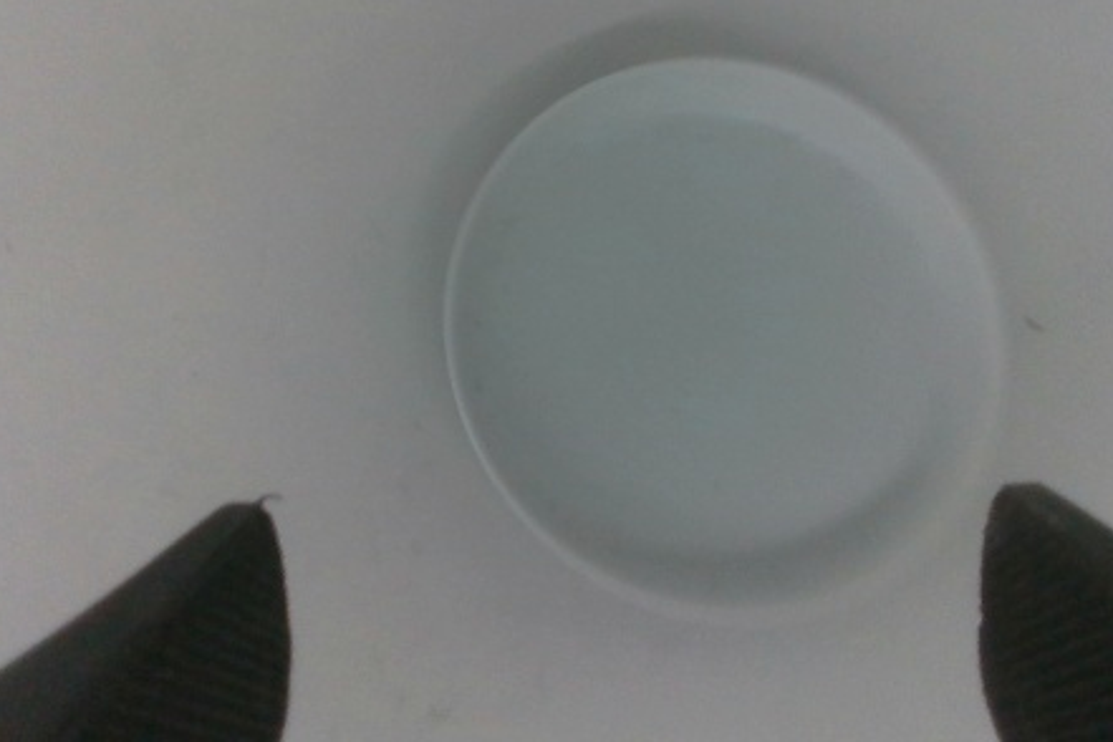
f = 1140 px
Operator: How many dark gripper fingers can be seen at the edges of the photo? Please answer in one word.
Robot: Two
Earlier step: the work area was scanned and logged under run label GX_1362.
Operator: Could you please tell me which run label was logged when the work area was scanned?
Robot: The run label was GX_1362.
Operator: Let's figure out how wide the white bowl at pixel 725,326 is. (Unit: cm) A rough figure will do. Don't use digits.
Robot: Nineteen centimetres.
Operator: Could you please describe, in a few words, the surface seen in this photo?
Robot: A plain, pale surface
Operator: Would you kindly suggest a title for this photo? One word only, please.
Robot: Dish
